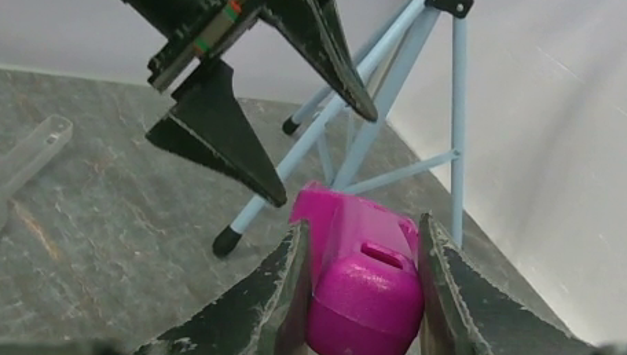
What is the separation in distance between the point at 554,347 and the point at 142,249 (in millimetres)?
505

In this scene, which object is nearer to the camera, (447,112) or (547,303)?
(547,303)

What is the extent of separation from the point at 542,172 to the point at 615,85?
0.14 meters

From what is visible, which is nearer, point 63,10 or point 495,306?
point 495,306

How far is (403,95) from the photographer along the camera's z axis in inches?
39.27

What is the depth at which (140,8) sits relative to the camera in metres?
0.32

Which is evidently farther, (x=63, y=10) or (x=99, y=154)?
(x=63, y=10)

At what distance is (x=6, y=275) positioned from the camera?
0.47m

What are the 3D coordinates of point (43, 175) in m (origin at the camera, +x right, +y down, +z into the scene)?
(-0.245, -0.002, 0.570)

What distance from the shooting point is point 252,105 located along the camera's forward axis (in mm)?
837

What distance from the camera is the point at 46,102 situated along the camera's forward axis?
0.66 meters

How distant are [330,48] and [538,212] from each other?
1.857ft

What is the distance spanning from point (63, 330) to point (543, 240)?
576 mm

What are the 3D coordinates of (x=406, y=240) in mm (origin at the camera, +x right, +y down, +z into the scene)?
(23, 15, 143)

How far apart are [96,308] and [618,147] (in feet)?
1.92

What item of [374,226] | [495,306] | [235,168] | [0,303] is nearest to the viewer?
[495,306]

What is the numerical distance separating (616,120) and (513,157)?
0.15 m

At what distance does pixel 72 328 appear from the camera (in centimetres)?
45.3

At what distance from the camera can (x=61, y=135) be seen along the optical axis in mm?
587

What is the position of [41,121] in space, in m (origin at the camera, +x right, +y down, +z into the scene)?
(-0.275, -0.058, 0.637)

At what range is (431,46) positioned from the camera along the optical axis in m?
0.95

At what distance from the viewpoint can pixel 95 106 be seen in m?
0.69

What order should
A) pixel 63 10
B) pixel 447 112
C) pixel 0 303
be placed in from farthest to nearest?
pixel 447 112
pixel 63 10
pixel 0 303
